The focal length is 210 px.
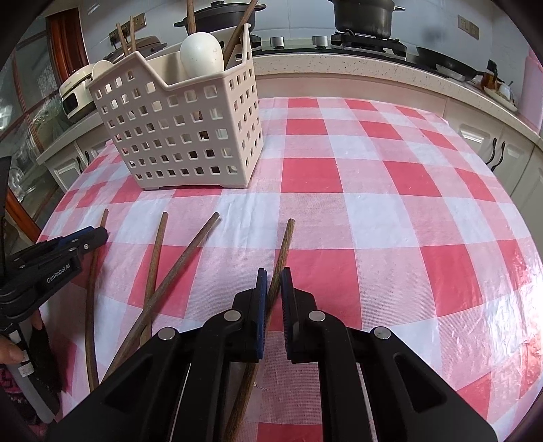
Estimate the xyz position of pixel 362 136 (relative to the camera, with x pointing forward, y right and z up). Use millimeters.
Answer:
(244, 120, 118)

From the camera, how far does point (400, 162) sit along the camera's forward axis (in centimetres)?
20.3

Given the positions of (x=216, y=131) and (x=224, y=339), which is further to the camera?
(x=216, y=131)

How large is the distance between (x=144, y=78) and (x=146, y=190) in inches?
5.56

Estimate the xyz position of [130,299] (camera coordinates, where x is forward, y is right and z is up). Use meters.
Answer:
(0.130, -0.112, -0.059)

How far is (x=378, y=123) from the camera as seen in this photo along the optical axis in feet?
0.892

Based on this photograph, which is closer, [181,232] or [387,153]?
[181,232]

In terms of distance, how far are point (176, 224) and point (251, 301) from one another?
4.72 inches

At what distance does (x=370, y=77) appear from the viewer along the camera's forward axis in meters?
0.310

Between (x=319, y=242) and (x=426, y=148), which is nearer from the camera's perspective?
(x=319, y=242)

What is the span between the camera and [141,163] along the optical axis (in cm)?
18.4

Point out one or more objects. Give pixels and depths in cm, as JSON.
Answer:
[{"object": "white spoon", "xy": [201, 54], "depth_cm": 11.9}]

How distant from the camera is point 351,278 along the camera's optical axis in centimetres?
12.7

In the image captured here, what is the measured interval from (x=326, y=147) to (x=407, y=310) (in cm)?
19.1

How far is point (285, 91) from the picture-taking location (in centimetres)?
36.5

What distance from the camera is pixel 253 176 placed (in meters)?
0.205

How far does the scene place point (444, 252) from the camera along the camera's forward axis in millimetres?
126
